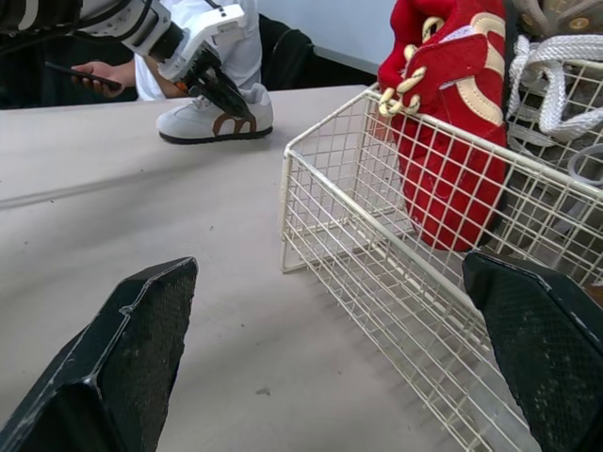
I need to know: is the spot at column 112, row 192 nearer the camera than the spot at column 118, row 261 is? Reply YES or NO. NO
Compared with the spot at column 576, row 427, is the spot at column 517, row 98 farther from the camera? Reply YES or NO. YES
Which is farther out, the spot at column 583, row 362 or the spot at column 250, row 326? The spot at column 250, row 326
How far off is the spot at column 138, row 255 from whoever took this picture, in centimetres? 29.3 centimetres
